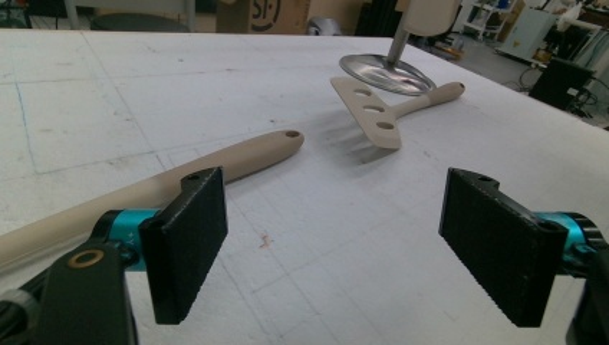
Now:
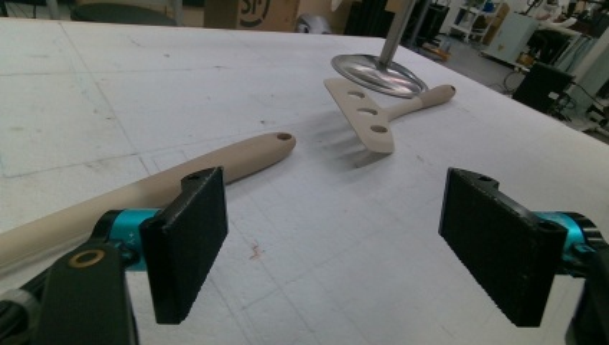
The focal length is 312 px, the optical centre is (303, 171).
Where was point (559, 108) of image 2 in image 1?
[579, 105]
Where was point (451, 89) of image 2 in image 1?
[460, 87]
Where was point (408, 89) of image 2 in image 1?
[416, 88]
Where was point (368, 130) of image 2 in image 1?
[374, 126]
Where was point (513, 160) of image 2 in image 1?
[523, 155]
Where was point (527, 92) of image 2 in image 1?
[545, 89]
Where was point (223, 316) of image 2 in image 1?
[234, 299]
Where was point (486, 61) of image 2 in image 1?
[500, 58]
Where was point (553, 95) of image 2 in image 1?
[572, 91]
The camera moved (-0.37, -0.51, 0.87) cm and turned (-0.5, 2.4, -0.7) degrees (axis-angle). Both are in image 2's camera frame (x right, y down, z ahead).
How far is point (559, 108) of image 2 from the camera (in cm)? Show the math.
Match in image 1: (579, 105)
Lens distortion: small
With the camera's turn undone = (579, 105) rotated by (0.5, -2.4, 0.7) degrees = (558, 108)
Shift in x = 558 - 559 = -1 px, too small to triangulate
Depth ~ 299.2 cm
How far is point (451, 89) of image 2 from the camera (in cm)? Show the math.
Match in image 1: (460, 87)
Lens distortion: small
With the camera's turn undone = (460, 87) rotated by (0.5, -2.4, 0.7) degrees = (445, 88)
Shift in x = 445 - 451 = -6 px, too small to triangulate
Depth ~ 43.9 cm
